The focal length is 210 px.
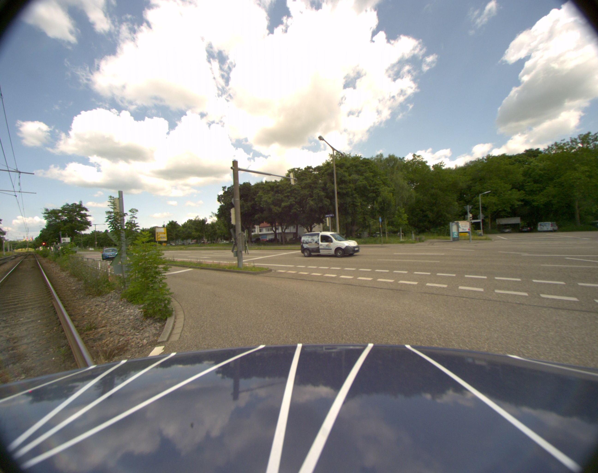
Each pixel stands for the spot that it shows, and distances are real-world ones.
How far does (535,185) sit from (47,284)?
67.5 metres

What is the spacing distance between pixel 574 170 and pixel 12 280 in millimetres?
72552

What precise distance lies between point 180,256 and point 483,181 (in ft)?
201

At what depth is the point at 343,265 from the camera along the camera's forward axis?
10.9 meters

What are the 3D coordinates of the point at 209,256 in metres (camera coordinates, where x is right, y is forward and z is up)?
(-9.76, 22.72, -1.87)

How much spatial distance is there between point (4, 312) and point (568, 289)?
15.8 metres

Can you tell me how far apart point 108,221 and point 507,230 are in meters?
63.6

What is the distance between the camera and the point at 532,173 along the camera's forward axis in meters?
42.0

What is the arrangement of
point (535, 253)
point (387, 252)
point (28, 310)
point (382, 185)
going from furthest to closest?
point (382, 185) > point (387, 252) > point (535, 253) > point (28, 310)

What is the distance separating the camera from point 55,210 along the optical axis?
49.3m

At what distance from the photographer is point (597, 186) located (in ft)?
110

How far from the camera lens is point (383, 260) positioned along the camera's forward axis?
11653 mm

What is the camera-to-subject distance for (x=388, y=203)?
90.2ft

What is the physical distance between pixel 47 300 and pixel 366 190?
33.7 metres

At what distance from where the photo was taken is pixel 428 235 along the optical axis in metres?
35.9

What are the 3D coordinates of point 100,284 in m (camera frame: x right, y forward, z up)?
(-7.04, 7.39, -1.60)

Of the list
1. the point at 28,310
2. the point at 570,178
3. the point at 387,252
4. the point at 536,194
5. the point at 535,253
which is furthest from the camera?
the point at 536,194

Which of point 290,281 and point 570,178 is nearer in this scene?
point 290,281

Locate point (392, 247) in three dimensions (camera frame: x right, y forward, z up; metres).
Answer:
(9.02, 20.62, -0.86)

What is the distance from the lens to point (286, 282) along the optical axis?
7.97m

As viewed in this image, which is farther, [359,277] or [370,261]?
[370,261]

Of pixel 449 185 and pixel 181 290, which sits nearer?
pixel 181 290

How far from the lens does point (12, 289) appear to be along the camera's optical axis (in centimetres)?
1015
